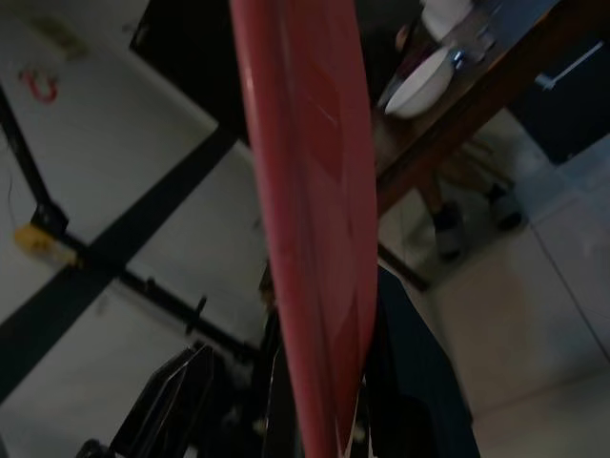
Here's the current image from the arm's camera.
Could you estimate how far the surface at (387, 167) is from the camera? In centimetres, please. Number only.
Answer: 67.1
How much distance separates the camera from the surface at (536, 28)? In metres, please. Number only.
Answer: 0.543
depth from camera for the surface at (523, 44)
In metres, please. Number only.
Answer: 0.554
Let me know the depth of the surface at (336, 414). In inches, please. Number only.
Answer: 2.5
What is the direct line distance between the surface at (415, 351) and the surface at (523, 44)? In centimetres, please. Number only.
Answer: 63.3
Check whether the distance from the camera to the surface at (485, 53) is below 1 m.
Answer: Yep.
